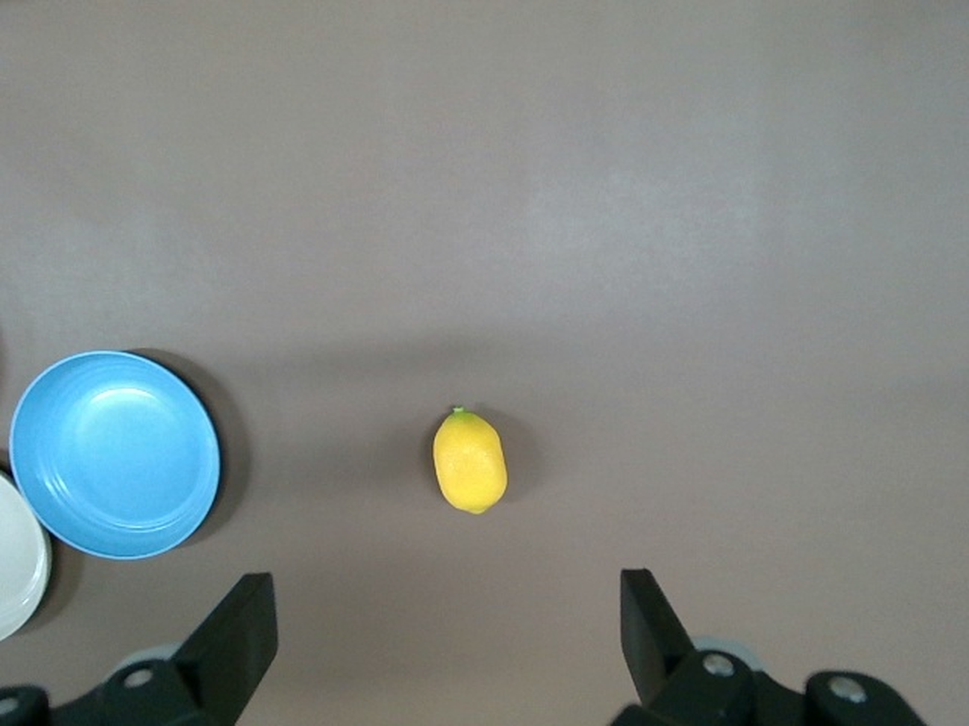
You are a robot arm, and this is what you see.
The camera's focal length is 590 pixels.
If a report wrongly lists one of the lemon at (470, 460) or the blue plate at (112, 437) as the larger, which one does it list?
the lemon

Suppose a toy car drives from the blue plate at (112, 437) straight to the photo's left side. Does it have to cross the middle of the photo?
no

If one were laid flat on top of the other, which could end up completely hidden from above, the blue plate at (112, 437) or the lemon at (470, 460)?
the lemon

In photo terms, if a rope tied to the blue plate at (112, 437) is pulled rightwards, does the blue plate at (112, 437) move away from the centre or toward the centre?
toward the centre

